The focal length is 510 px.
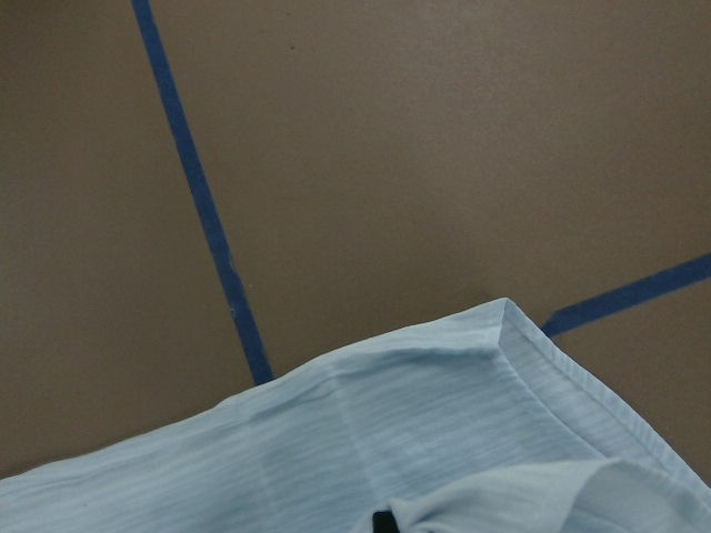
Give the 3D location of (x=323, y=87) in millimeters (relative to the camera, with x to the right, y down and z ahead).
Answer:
(-17, -93, 270)

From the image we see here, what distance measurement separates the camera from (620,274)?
22.8 cm

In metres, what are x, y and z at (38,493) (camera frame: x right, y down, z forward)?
(-0.155, 0.111, 0.248)

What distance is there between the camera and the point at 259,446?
0.780 ft

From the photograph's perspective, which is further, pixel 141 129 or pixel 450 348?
pixel 141 129

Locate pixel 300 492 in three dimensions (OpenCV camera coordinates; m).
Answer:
(-0.025, 0.102, 0.231)

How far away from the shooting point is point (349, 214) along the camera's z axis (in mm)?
255

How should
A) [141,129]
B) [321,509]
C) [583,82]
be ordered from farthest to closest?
[141,129]
[583,82]
[321,509]

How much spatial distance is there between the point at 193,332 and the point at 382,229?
0.107 m

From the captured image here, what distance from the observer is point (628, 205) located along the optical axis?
234mm

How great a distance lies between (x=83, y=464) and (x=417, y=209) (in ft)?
0.672

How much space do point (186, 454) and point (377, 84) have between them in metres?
0.206

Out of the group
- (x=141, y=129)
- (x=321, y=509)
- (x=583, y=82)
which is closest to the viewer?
(x=321, y=509)

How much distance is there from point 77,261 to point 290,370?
0.432 ft

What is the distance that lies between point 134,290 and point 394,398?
5.65 inches

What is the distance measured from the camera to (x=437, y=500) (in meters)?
0.195

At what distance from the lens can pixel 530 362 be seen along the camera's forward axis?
0.743 feet

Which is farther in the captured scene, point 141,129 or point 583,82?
point 141,129

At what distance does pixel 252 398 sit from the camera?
0.799 feet

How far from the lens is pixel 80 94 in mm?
291

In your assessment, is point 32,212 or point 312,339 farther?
point 32,212

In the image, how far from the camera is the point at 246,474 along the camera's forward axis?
0.236 m

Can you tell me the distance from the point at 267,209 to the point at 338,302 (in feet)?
0.201
